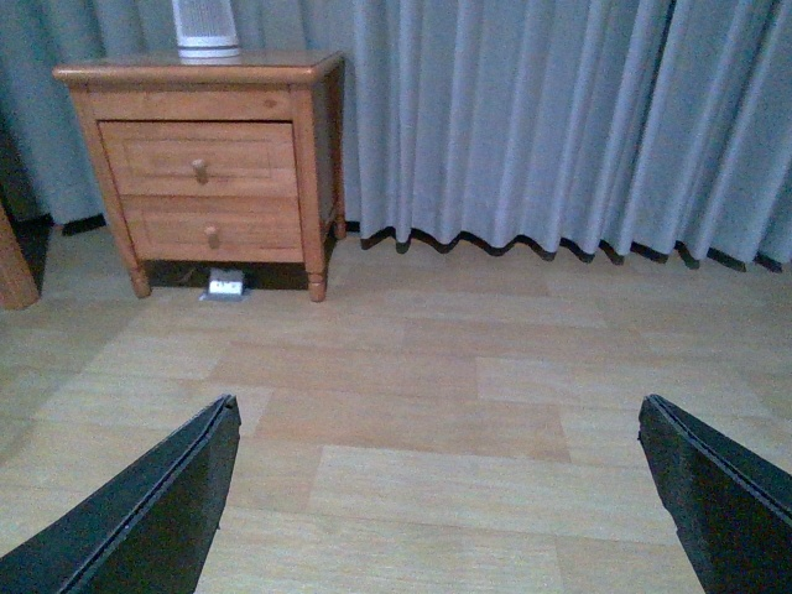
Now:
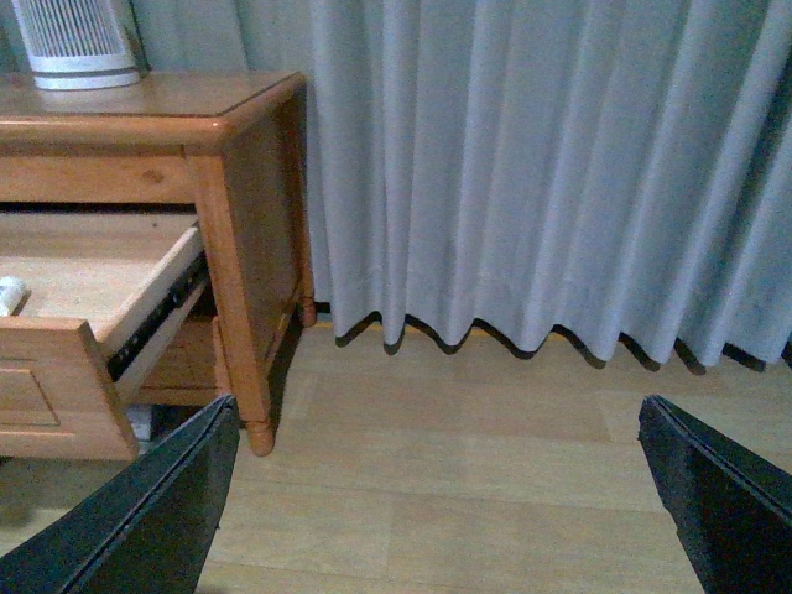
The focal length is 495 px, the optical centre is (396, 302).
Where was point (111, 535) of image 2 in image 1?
on the gripper
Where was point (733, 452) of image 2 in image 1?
on the gripper
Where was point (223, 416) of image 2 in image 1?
on the gripper
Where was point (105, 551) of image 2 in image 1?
on the gripper
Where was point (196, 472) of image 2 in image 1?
on the gripper
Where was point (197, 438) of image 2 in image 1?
on the gripper
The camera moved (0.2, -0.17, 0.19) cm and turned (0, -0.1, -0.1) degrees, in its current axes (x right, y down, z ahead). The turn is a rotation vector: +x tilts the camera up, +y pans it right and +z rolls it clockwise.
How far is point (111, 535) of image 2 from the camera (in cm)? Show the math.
Same point in image 1: it moves with the camera, so can't triangulate
Depth ≈ 6.4 cm
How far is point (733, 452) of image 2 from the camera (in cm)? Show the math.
Same point in image 1: it moves with the camera, so can't triangulate
Depth ≈ 8.0 cm
